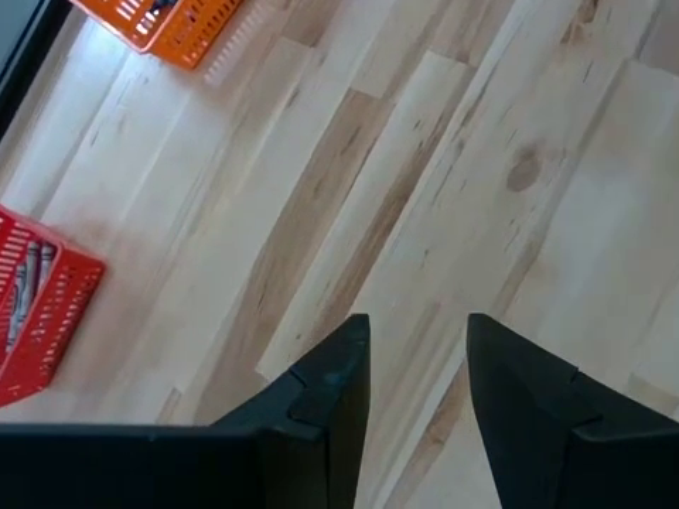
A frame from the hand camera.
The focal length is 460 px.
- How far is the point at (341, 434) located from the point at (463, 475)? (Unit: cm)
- ~26.8 centimeters
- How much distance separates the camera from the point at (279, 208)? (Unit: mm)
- ~370 millimeters
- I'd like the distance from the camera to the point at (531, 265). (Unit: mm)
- ~297 millimeters
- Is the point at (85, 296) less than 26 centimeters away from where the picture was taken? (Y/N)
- N
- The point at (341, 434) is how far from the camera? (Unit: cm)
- ~6.7 centimeters
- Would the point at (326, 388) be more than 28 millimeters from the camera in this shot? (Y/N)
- Y
